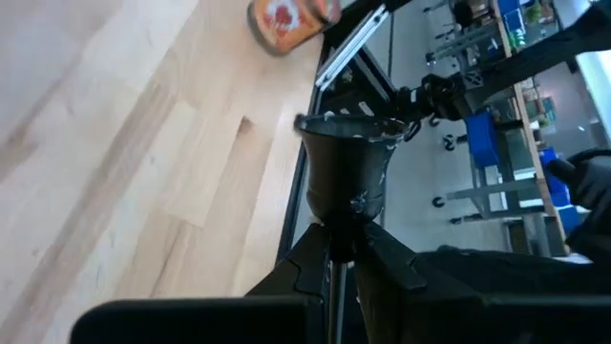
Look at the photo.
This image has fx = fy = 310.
(1) Work out how far point [160, 246] is from the camera's viewpoint. A rough figure will do.
Solution: The depth is 24 cm.
(2) Work out how far point [520, 19] is from the camera's viewpoint. A rough figure will do.
Solution: The depth is 344 cm.
(3) Work out how far point [76, 93] is from the camera's viewpoint. A rough figure will do.
Solution: The depth is 22 cm.
(4) Work out how far point [46, 139] is from the camera's viewpoint. A rough figure will do.
Solution: The depth is 20 cm.
(5) Work out how far point [241, 228] is from the camera's viewpoint. A rough figure will do.
Solution: The depth is 30 cm.
(6) Work out how far point [117, 123] is from the camera's viewpoint. A rough figure will do.
Solution: The depth is 24 cm.
